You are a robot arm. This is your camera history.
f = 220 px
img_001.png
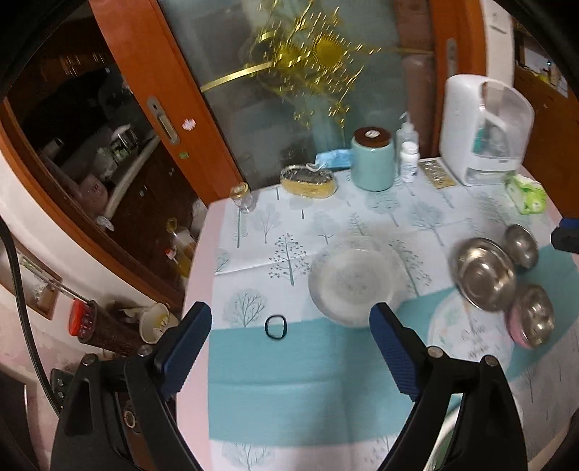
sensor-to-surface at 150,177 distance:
121 cm.
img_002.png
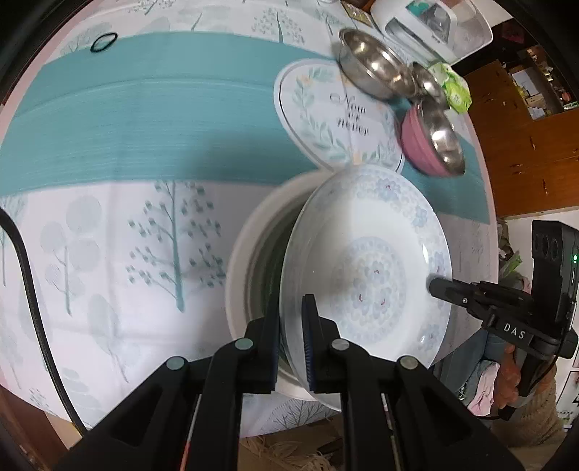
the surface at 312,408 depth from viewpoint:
19 cm.
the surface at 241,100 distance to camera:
19 cm.
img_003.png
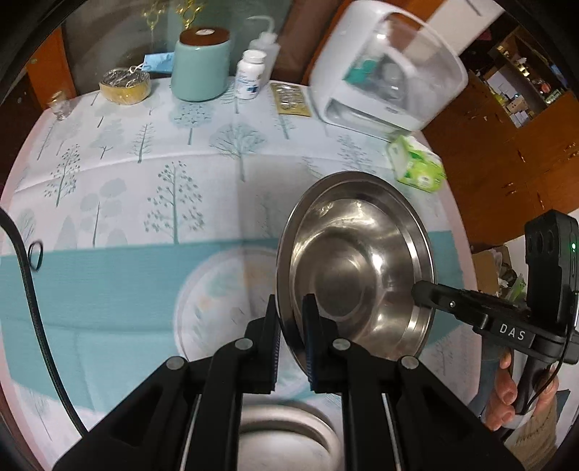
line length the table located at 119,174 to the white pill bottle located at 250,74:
27 cm.
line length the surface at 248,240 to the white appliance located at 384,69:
36 cm.
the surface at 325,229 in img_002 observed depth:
14 cm.
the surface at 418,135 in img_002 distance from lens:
22 cm.
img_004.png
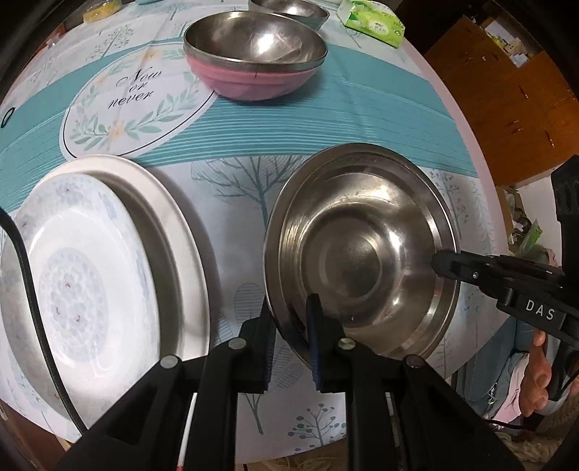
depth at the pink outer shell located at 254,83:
13 cm.
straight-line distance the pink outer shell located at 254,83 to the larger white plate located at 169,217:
11 cm.
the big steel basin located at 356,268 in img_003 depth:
17 cm.
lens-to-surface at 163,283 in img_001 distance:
111 cm.
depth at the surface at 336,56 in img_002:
25 cm.
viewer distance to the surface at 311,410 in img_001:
29 cm.
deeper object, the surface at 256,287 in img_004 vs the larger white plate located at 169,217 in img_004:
The surface at 256,287 in img_004.
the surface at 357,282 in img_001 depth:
41 cm.
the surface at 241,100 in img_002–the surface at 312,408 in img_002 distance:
33 cm.
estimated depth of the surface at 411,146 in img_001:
45 cm.
